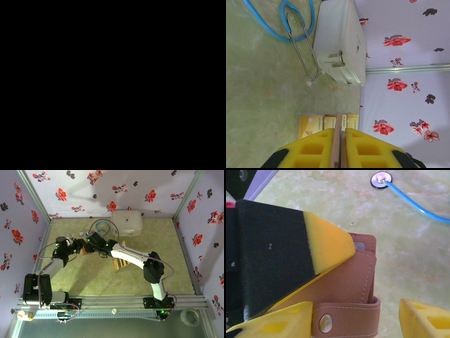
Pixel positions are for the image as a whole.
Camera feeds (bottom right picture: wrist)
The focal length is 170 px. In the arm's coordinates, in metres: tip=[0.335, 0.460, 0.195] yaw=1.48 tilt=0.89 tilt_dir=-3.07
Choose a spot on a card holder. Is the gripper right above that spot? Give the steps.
Card holder: pixel (353, 281)
Spot straight below the gripper: (358, 308)
Error right in the image ≈ -0.003 m
Error up in the image ≈ 0.016 m
Image right, in the arm's axes = (cos(yaw), sin(yaw)) = (cos(1.48), sin(1.48)) = (0.091, 0.996)
Image up, in the arm's axes = (-sin(yaw), cos(yaw)) = (-0.996, 0.091)
Move = error right × image right + error up × image up = -0.003 × (0.091, 0.996) + 0.016 × (-0.996, 0.091) = (-0.016, -0.002) m
New position = tip + move = (0.335, 0.460) + (-0.016, -0.002) = (0.319, 0.458) m
Distance to move = √((-0.016)² + (-0.002)²) = 0.016 m
Lined up (within 0.02 m)? 0.016 < 0.02, so yes
